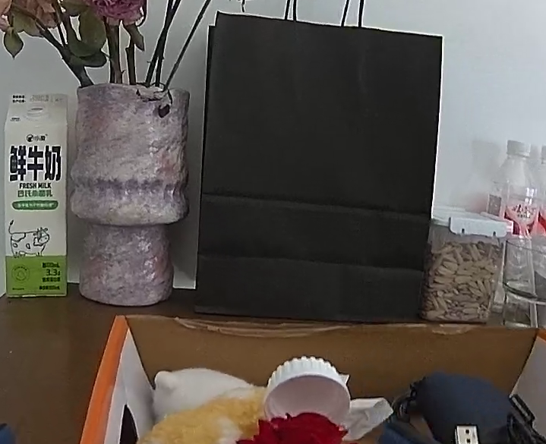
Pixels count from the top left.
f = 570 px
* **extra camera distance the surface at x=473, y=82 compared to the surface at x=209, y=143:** 125 millimetres
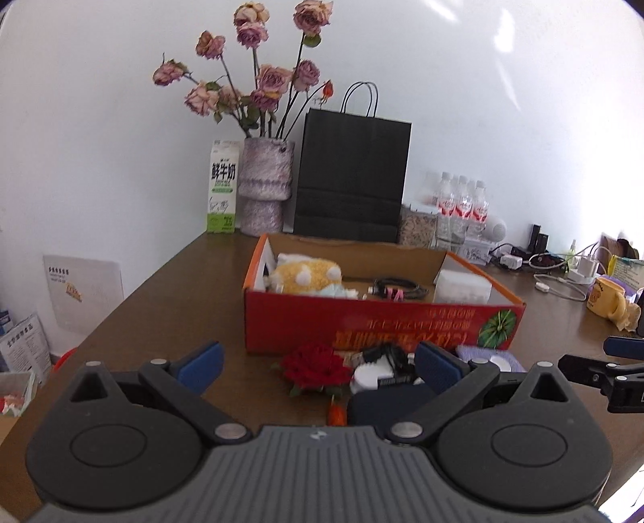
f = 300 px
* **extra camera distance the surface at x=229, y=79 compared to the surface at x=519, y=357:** 327 millimetres
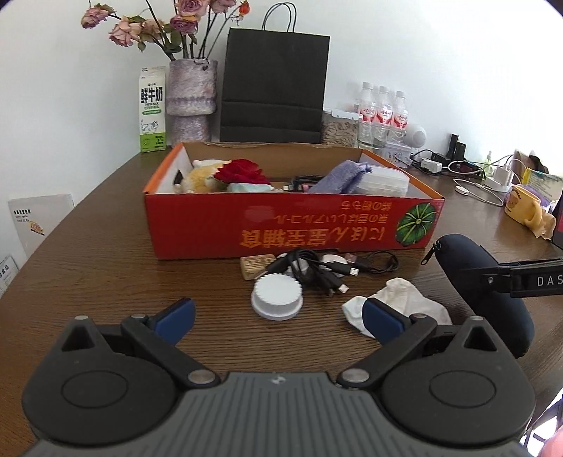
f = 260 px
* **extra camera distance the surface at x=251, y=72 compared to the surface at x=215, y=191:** 246 millimetres
